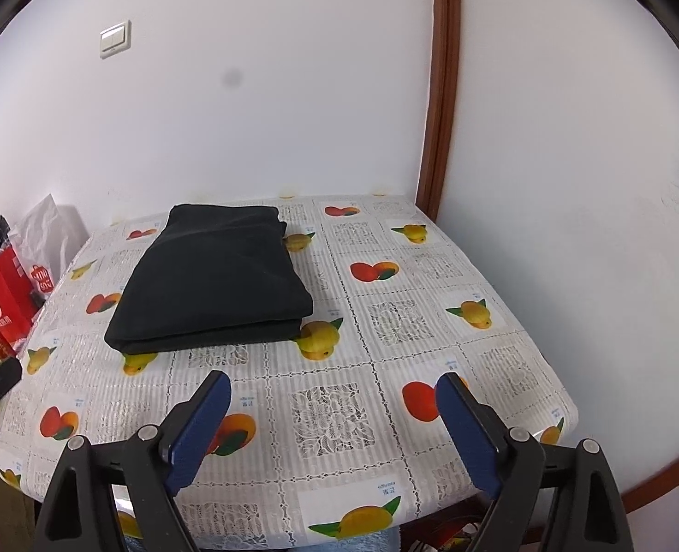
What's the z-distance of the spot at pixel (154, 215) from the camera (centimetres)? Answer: 65.3 cm
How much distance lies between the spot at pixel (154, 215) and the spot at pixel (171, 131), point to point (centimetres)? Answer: 23.9 cm
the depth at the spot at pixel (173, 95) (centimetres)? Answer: 49.5 cm
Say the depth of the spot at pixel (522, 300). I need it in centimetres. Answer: 49.8 cm
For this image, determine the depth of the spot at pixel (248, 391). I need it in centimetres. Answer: 29.4 cm
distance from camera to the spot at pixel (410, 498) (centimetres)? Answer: 20.3 cm
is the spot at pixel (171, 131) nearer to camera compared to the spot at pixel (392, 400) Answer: no
